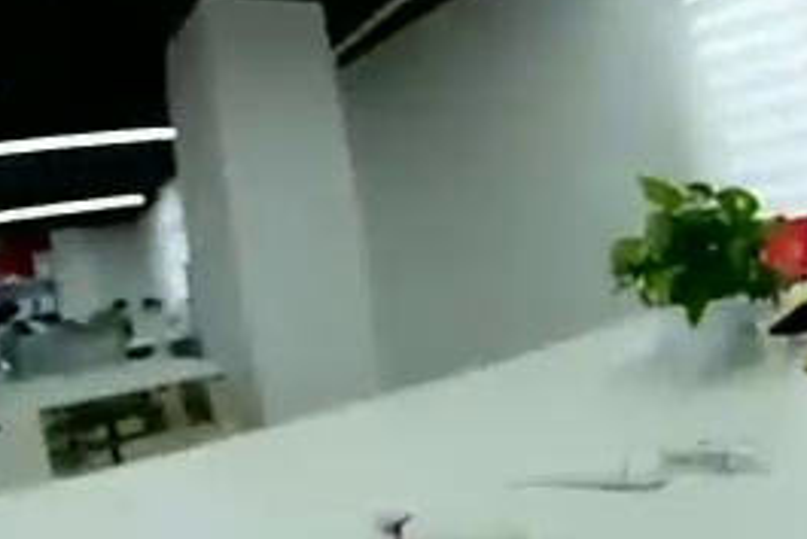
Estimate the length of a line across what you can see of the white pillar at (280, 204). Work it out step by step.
Real size ~ 83.5 cm
Opposite edges: (187, 216), (357, 196)
Apparent size = sqrt((357 - 187)**2 + (216 - 196)**2) = 171 px
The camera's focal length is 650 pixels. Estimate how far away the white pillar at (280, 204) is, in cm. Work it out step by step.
Depth = focal length * real size / apparent size = 650 * 83.5 / 171 = 317.4 cm
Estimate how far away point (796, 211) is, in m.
2.01
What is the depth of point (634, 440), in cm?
77.7
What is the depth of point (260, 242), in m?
2.90
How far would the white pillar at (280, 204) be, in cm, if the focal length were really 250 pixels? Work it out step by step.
Depth = focal length * real size / apparent size = 250 * 83.5 / 171 = 122.1 cm
